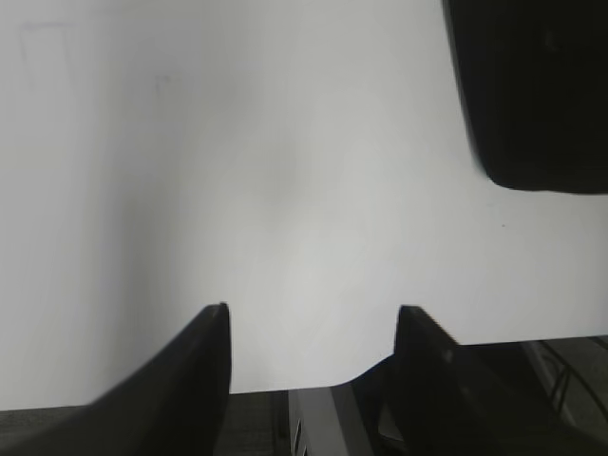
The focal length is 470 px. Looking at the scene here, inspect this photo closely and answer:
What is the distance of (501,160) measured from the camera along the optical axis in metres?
0.282

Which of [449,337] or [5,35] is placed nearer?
[449,337]

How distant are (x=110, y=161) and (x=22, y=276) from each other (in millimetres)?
94

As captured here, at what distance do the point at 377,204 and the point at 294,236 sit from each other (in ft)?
0.192

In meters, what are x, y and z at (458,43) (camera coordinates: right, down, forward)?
(0.093, -0.102, 0.284)

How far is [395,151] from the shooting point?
0.983ft

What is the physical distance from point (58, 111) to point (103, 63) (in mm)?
40

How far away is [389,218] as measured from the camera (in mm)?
307

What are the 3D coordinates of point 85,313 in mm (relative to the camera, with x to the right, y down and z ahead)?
(-143, 66, 307)

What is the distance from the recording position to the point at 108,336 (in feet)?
1.022

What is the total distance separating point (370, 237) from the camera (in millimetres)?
309

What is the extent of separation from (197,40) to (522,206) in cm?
23.2

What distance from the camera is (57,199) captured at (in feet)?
0.959

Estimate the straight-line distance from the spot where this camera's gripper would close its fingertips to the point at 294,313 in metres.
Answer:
0.198

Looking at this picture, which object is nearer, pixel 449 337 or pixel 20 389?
pixel 449 337

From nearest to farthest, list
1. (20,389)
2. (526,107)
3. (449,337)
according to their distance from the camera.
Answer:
1. (449,337)
2. (526,107)
3. (20,389)

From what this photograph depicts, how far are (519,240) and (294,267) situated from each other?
15.2 centimetres

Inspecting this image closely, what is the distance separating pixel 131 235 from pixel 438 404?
0.828ft

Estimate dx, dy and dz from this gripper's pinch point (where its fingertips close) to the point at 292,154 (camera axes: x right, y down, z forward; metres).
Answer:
(-0.010, -0.068, 0.176)

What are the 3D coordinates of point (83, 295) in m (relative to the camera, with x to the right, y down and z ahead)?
(-0.143, 0.054, 0.305)

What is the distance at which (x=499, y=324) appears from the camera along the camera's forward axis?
324 millimetres

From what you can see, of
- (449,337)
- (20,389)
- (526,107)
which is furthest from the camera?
(20,389)

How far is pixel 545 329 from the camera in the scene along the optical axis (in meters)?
0.327

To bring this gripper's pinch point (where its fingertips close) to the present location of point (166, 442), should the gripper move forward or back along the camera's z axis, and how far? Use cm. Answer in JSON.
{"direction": "back", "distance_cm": 4.8}

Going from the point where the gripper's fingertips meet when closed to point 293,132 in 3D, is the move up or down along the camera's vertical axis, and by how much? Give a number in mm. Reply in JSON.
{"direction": "up", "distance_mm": 82}

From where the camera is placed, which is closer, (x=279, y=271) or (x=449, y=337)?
(x=449, y=337)
